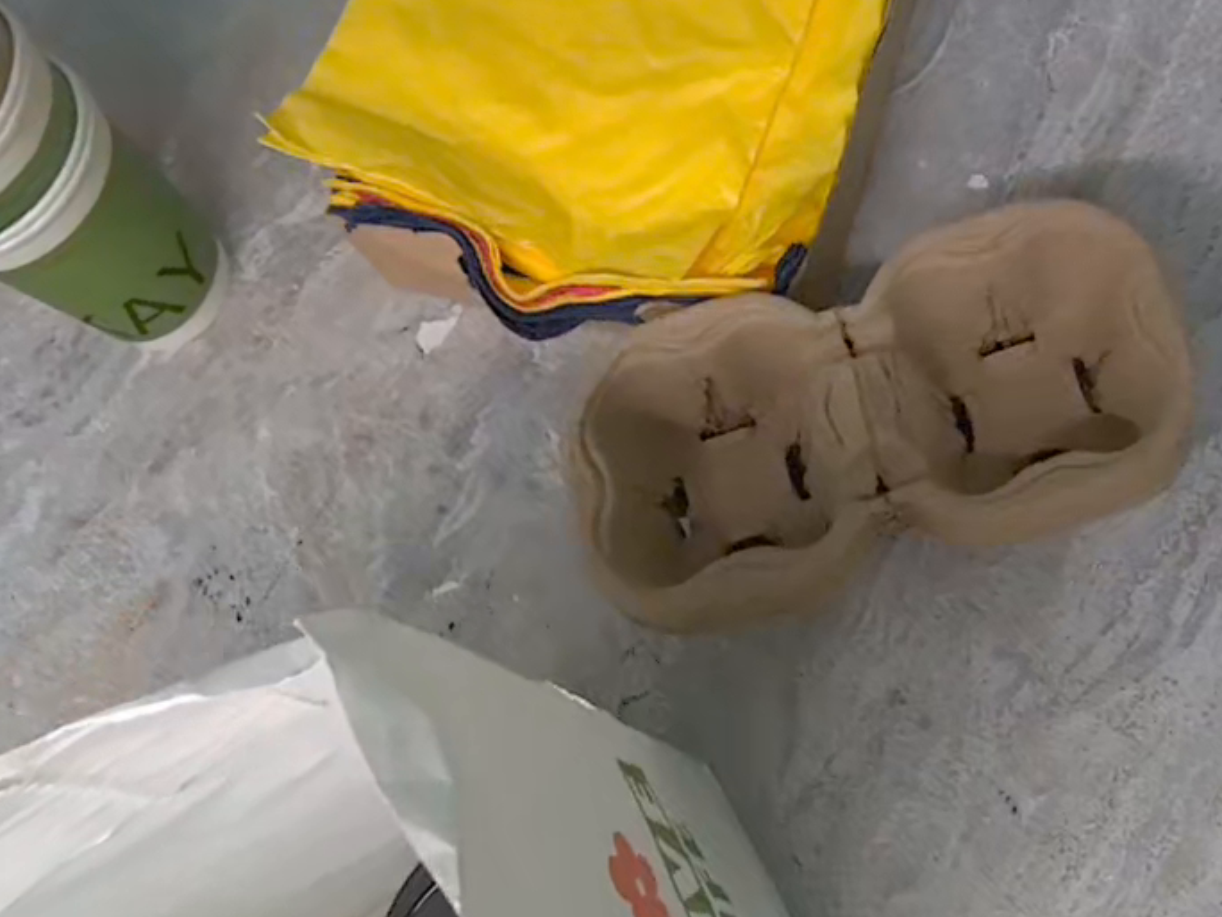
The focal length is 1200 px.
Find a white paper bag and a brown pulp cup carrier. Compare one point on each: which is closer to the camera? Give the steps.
White paper bag: pixel (636, 873), depth ~ 29.2 cm
Brown pulp cup carrier: pixel (879, 417), depth ~ 42.1 cm
Comparison: 29.2 < 42.1
Closer to the camera: white paper bag
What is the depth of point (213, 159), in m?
0.602
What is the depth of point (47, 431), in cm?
56.7
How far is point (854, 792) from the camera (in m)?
0.440
